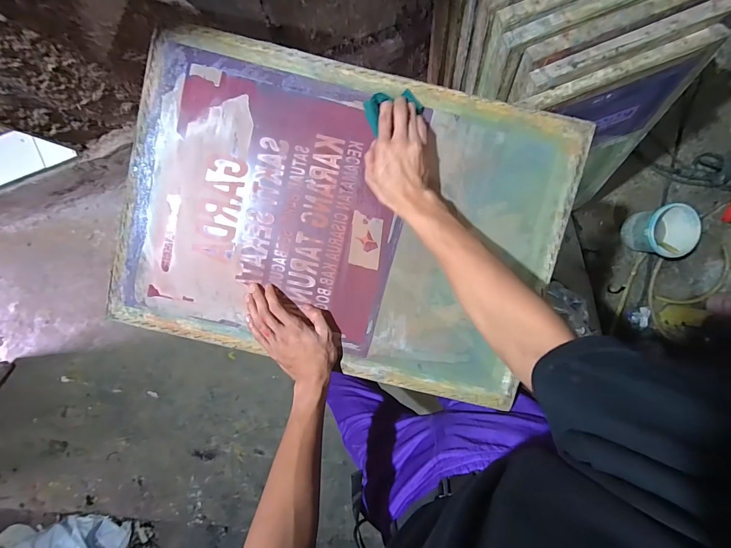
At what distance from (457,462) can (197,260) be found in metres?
0.478

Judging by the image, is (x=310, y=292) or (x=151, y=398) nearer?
(x=310, y=292)

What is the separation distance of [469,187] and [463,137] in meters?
0.074

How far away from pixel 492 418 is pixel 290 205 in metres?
0.456

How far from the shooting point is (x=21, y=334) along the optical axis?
140.2 centimetres

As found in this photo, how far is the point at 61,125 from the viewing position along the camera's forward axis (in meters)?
0.937

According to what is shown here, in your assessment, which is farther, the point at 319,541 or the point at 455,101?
the point at 319,541

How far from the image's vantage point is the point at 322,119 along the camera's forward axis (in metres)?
0.499

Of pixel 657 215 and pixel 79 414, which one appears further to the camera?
pixel 79 414

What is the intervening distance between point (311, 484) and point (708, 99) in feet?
6.429

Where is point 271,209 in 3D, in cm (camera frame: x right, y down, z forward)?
(-14.2, -9.8, 50.9)

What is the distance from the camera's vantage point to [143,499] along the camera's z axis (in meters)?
1.467

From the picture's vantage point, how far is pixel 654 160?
1.353 m

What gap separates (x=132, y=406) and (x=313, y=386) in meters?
1.400

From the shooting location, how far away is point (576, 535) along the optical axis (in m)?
0.207

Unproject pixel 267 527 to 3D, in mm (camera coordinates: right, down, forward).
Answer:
(-103, 267, 355)

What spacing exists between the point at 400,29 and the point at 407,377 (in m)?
1.055

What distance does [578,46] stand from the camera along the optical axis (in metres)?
0.673

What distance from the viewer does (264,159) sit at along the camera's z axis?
50.5cm

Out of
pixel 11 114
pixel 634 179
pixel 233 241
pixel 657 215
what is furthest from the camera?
pixel 634 179

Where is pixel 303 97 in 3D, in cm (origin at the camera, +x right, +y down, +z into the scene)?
(-9.0, -25.8, 49.4)

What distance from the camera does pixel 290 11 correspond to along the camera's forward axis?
83.0 cm

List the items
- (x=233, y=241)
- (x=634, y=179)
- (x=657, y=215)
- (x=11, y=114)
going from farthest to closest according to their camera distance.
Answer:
(x=634, y=179) > (x=657, y=215) > (x=11, y=114) > (x=233, y=241)
